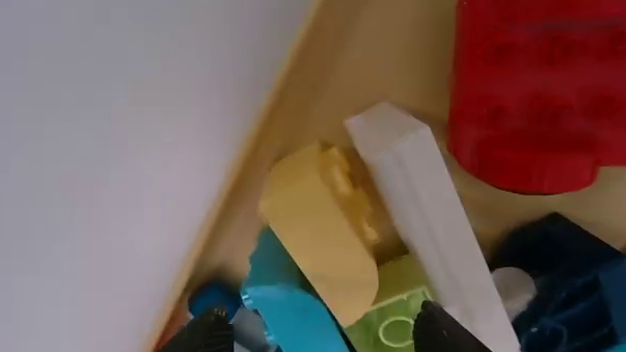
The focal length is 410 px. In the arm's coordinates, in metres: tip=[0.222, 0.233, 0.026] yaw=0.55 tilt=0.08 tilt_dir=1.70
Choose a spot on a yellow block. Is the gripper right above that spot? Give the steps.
Yellow block: at (313, 235)
Where the gripper would land: (318, 274)
Gap right in the image ≈ -0.002 m
Gap up in the image ≈ 0.013 m
Image right, in the arm's axes = (cos(yaw), sin(yaw)) = (cos(0.55), sin(0.55)) = (0.853, 0.523)
Image up, in the arm's axes = (-sin(yaw), cos(yaw)) = (-0.523, 0.853)
Move = gap right · image right + gap up · image up = -0.002 · (0.853, 0.523) + 0.013 · (-0.523, 0.853) = (-0.009, 0.010) m
Target = tip + move = (0.222, 0.233) + (-0.009, 0.010) = (0.213, 0.243) m
Length of the move = √((-0.009)² + 0.010²) = 0.013 m
Lined up (within 0.02 m)? 0.013 < 0.02, so yes
